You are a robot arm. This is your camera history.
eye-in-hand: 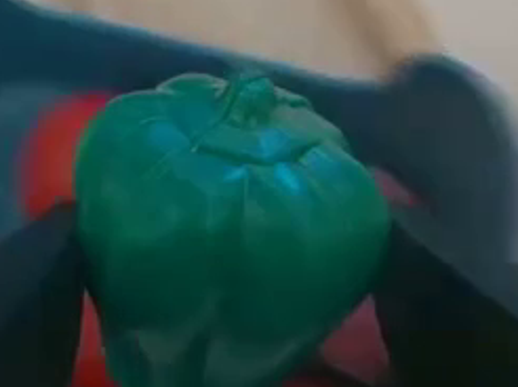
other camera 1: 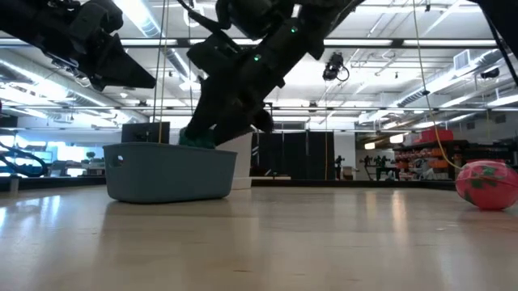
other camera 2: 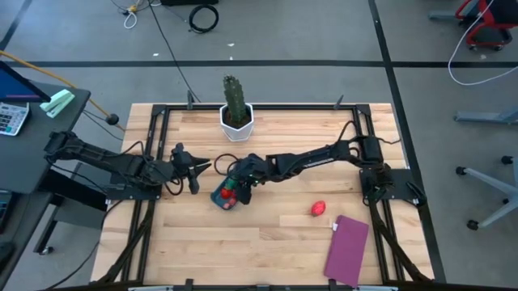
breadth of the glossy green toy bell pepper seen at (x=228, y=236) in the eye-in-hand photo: 4.3 cm
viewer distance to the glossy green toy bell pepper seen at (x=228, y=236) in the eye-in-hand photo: 8.5 cm
